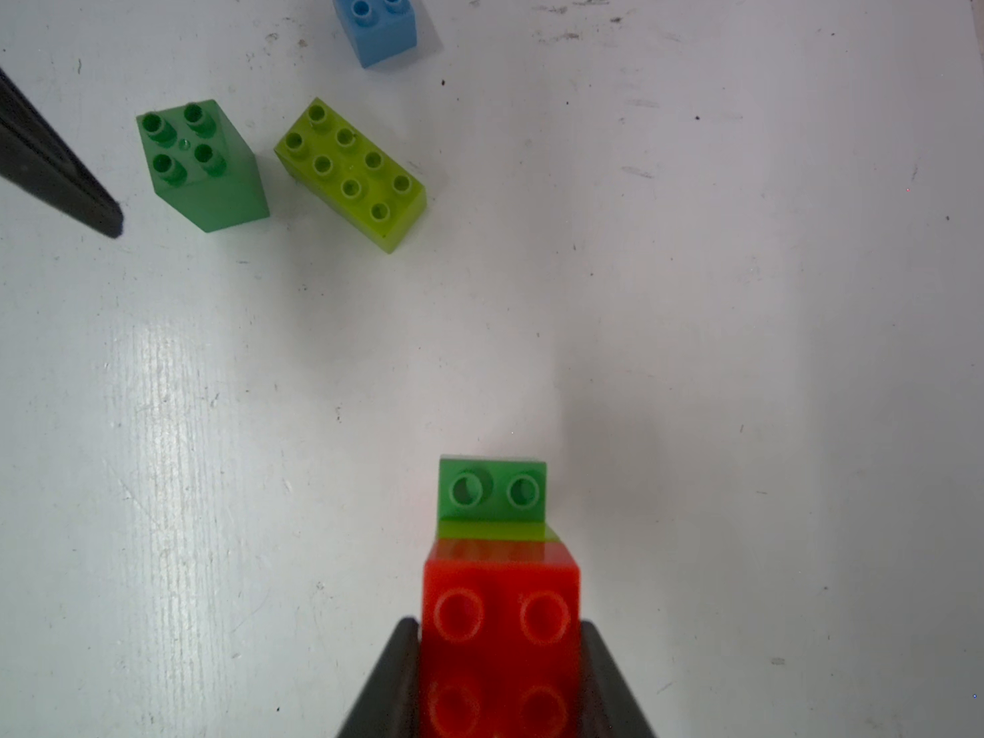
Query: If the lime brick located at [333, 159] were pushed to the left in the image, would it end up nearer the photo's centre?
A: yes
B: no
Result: B
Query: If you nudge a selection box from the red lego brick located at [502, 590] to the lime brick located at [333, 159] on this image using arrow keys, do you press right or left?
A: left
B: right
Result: A
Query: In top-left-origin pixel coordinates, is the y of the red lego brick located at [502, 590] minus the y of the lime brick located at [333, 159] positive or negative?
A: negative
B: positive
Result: B
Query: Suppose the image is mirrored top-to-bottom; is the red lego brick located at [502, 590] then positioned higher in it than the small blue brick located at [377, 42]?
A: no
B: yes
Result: B
